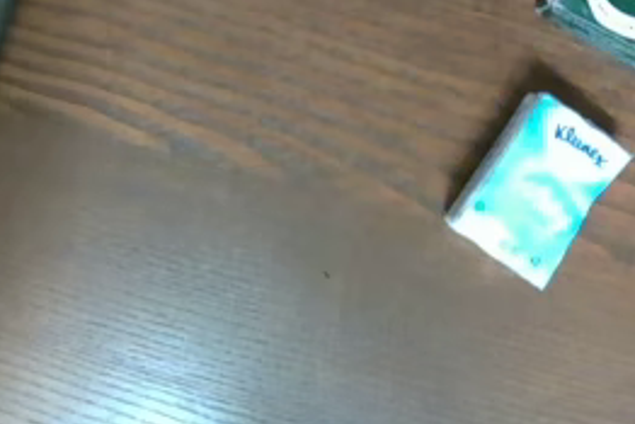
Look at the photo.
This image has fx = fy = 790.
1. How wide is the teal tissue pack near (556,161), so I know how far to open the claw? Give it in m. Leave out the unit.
0.049
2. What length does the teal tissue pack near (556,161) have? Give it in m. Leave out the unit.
0.072
